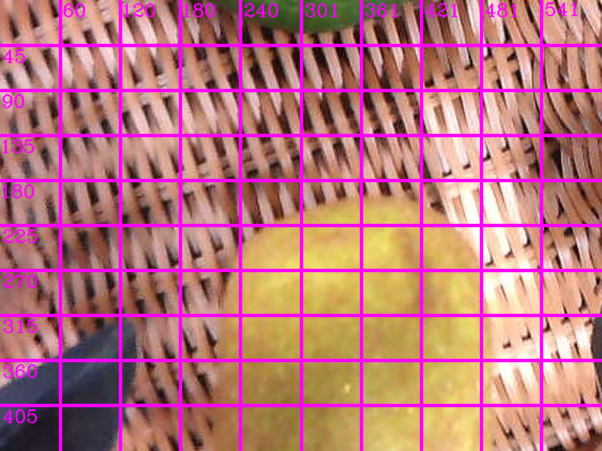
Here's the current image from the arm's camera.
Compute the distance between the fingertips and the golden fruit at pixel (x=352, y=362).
0.5 inches
